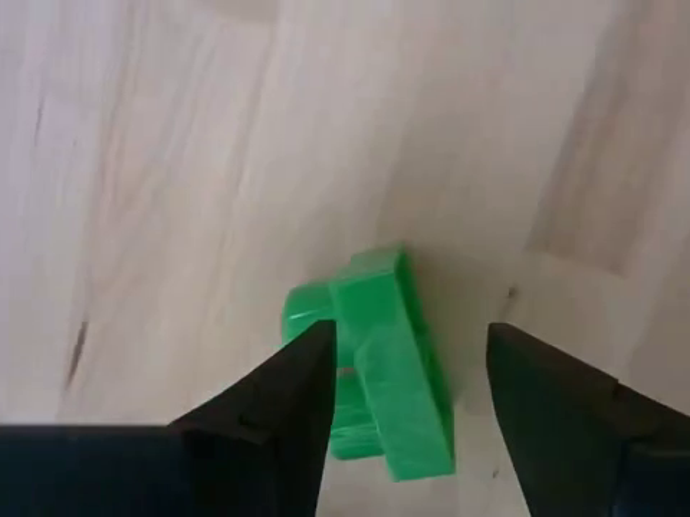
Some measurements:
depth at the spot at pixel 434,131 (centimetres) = 14
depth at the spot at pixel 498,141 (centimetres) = 14
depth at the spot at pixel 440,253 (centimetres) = 15
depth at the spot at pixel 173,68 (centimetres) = 14
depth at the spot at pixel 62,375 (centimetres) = 17
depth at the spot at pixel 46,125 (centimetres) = 15
